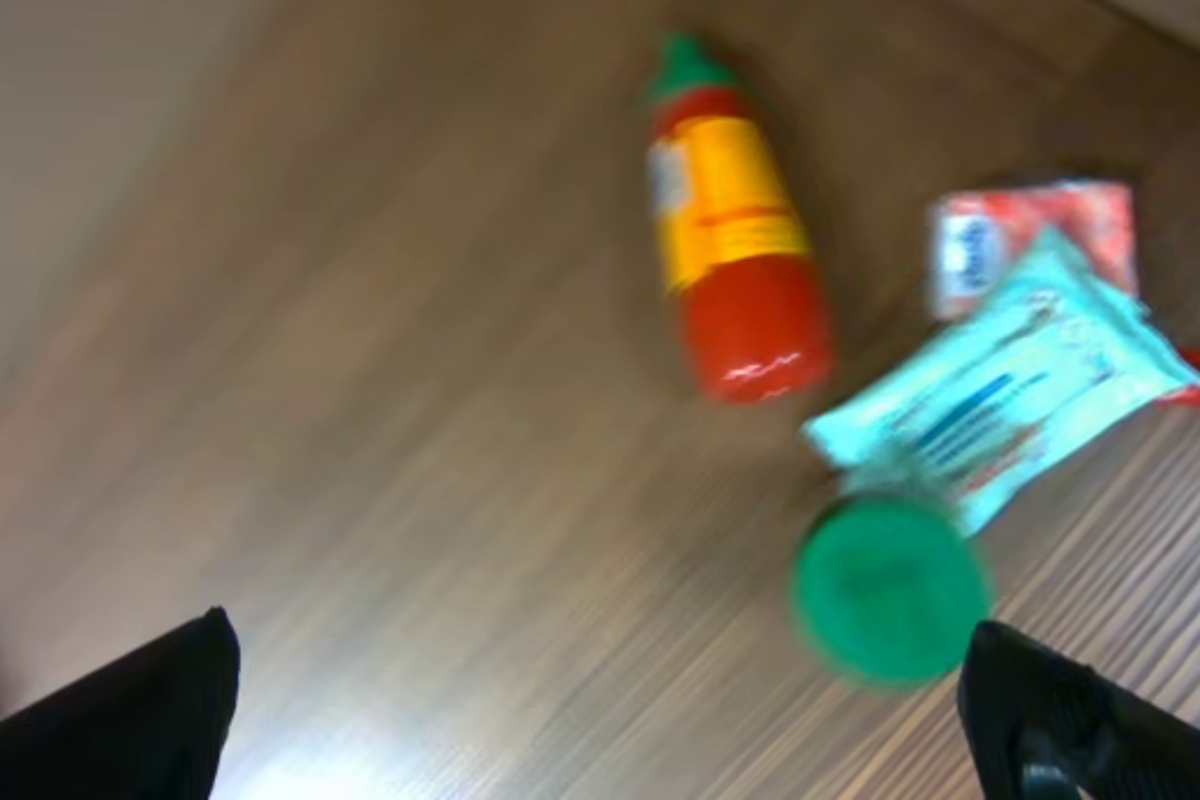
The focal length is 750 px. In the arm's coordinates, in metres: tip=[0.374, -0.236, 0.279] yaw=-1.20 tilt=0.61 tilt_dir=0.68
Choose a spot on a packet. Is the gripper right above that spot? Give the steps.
Packet: pixel (1050, 364)
Spot straight below the gripper: (722, 539)
Gap right in the image ≈ 0.144 m
Gap up in the image ≈ 0.077 m
Image right, in the arm's axes = (cos(yaw), sin(yaw)) = (cos(-1.20), sin(-1.20)) = (0.362, -0.932)
Image up, in the arm's axes = (-sin(yaw), cos(yaw)) = (0.932, 0.362)
Move = gap right * image right + gap up * image up = 0.144 * (0.362, -0.932) + 0.077 * (0.932, 0.362) = (0.124, -0.106) m
Target = tip + move = (0.374, -0.236) + (0.124, -0.106) = (0.498, -0.342) m
Length of the move = sqrt(0.124^2 + (-0.106)^2) = 0.163 m
Lined up (within 0.02 m)? 0.163 >= 0.02, so no
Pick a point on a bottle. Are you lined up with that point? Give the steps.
Bottle: pixel (741, 280)
Spot straight below the gripper: (722, 539)
Gap right in the image ≈ 0.014 m
Gap up in the image ≈ 0.116 m
Image right, in the arm's axes = (cos(yaw), sin(yaw)) = (cos(-1.20), sin(-1.20)) = (0.362, -0.932)
Image up, in the arm's axes = (-sin(yaw), cos(yaw)) = (0.932, 0.362)
Move = gap right * image right + gap up * image up = 0.014 * (0.362, -0.932) + 0.116 * (0.932, 0.362) = (0.113, 0.029) m
Target = tip + move = (0.374, -0.236) + (0.113, 0.029) = (0.487, -0.207) m
Length of the move = sqrt(0.113^2 + 0.029^2) = 0.117 m
Lined up (within 0.02 m)? 0.117 >= 0.02, so no
